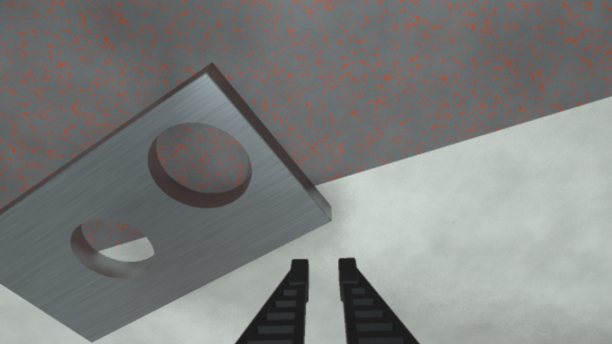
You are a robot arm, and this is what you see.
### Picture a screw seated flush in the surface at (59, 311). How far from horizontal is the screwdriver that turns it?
around 90°

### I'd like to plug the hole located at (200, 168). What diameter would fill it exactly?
around 53 millimeters

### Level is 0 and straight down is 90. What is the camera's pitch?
around 56°

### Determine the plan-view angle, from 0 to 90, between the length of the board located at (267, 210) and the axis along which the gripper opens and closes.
around 32°

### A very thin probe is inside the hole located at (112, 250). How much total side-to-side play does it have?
around 47 millimeters

